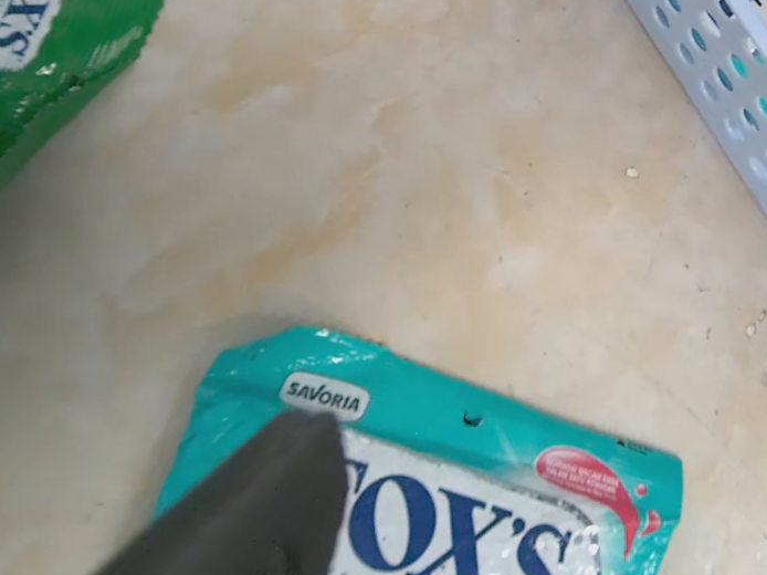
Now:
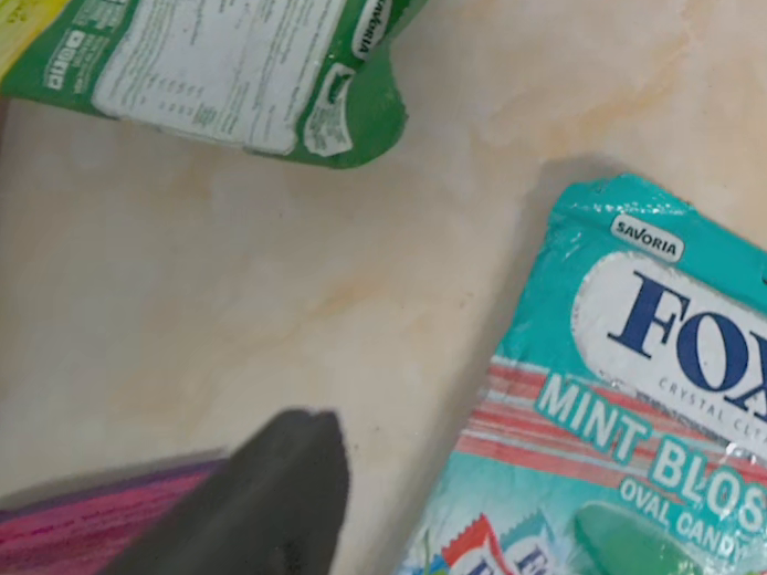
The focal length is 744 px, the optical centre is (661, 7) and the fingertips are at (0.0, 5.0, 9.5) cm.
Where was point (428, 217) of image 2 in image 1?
[41, 417]
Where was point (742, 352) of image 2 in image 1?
[429, 515]
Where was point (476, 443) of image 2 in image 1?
out of view
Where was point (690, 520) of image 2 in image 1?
out of view
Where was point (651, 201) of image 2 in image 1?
[332, 351]
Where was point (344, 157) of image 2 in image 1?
out of view
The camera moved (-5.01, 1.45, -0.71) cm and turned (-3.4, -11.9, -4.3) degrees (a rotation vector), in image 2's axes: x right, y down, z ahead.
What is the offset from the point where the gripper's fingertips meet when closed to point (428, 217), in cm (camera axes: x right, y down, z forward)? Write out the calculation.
Same point in image 1: (41, 417)
Lens distortion: small
Without the rotation = (41, 417) rotated by (3.4, 11.9, 4.3) degrees = (257, 278)
Shift in x = 257 − 428 = -171 px
Pixels from centre = 257 − 661 = -404 px
Depth = (focal length × move right − pixels from centre × move ahead) ÷ shift = (744 × (-5.01) − (-404) × (-0.71)) ÷ (-171) = (-3727.44 − 286.84) ÷ (-171) = -4014.28 ÷ (-171) = 23.5 cm
Right of the camera ≈ -7.4 cm
Down from the camera ≈ 6.2 cm
From the fingertips = (right, down, depth) − fingertips = (-7.4, 6.2, 23.5) − (0.0, 5.0, 9.5) = (-7.4, 1.2, 14.0) cm
Between the fingers? no
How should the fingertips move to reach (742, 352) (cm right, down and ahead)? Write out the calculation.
Same point in image 1: (429, 515)
Lens distortion: small
Without the rotation = (429, 515) rotated by (3.4, 11.9, 4.3) degrees = (563, 421)
Shift in x = 563 − 742 = -179 px
Pixels from centre = 563 − 661 = -98 px
Depth = (focal length × move right − pixels from centre × move ahead) ÷ shift = (744 × (-5.01) − (-98) × (-0.71)) ÷ (-179) = (-3727.44 − 69.58) ÷ (-179) = -3797.02 ÷ (-179) = 21.2 cm
Right of the camera ≈ 2.3 cm
Down from the camera ≈ 9.1 cm
From the fingertips = (right, down, depth) − fingertips = (2.3, 9.1, 21.2) − (0.0, 5.0, 9.5) = (2.3, 4.1, 11.7) cm
Between the fingers? no
